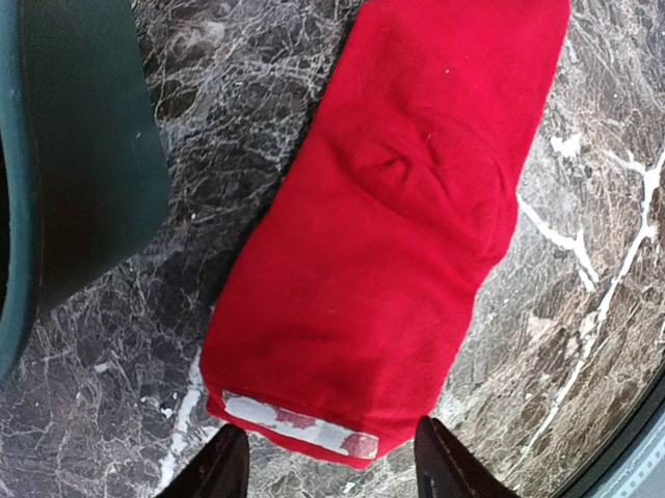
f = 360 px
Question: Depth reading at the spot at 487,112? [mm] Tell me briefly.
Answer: 110 millimetres, roughly.

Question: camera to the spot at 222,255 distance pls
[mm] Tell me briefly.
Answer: Somewhere near 119 millimetres.

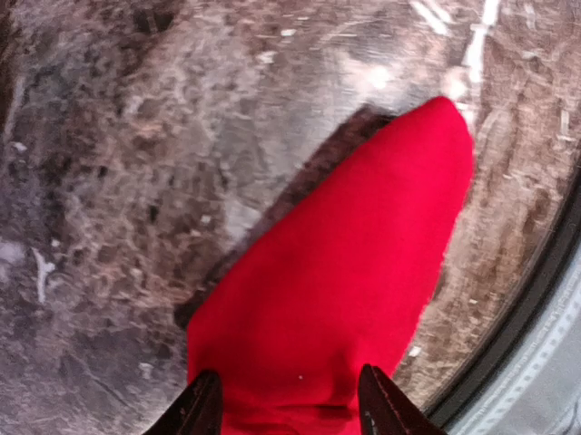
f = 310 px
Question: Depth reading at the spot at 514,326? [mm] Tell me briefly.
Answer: 135 millimetres, roughly.

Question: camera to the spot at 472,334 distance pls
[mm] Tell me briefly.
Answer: Somewhere near 124 millimetres.

